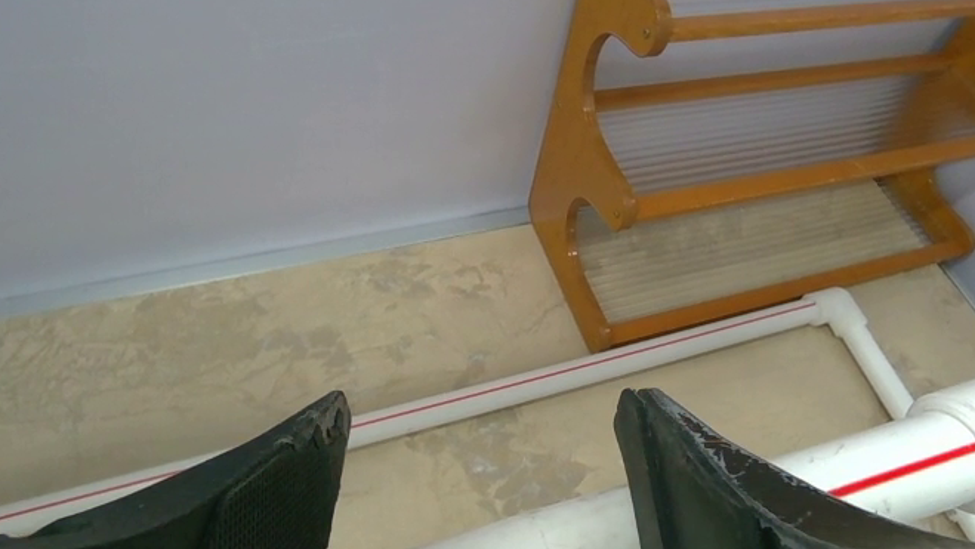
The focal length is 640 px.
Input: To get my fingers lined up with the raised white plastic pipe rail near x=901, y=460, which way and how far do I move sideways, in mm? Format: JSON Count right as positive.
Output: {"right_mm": 99}
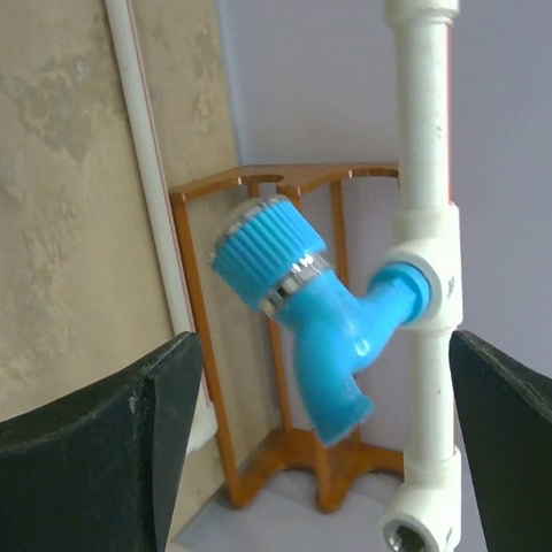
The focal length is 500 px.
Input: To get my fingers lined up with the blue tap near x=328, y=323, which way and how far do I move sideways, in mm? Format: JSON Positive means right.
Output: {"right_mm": 1}
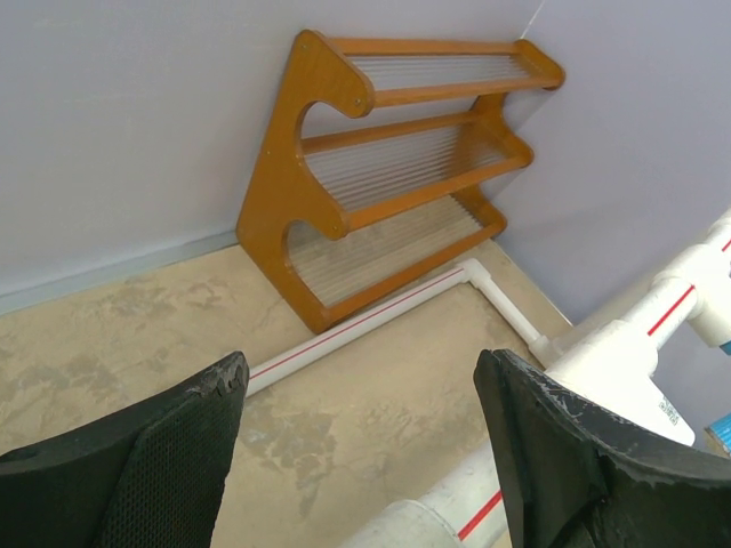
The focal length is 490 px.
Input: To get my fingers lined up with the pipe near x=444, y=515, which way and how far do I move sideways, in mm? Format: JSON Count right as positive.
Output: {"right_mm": 21}
